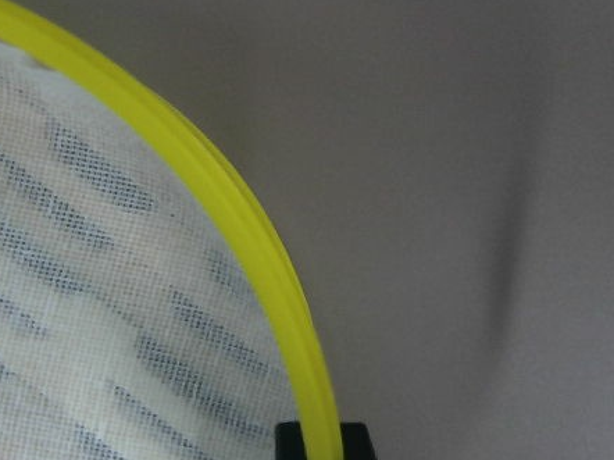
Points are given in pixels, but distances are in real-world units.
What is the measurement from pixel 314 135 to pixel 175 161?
61 millimetres

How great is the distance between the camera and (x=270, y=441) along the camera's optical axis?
0.17 m

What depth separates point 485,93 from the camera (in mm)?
185

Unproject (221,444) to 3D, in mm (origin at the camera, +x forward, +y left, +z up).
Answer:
(171, 23, -57)

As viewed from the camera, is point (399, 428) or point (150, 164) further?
point (399, 428)

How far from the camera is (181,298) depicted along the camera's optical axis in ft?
0.55

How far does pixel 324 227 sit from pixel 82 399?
3.23 inches

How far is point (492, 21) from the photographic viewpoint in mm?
183

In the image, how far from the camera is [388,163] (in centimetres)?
18.5

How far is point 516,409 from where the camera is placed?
19.4cm

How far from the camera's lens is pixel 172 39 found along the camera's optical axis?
17.9cm

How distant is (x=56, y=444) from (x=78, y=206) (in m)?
0.07

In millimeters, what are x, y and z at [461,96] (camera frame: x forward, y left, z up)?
(185, -44, 38)

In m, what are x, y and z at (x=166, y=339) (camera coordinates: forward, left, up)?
(0.171, 0.038, -0.029)

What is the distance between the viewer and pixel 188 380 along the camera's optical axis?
0.17m

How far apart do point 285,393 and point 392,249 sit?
0.171ft

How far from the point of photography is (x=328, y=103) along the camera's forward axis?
183 millimetres

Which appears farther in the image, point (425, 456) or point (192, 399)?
point (425, 456)

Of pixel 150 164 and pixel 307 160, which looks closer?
pixel 150 164

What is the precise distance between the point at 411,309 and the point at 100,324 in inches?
3.47

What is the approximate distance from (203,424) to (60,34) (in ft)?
0.34
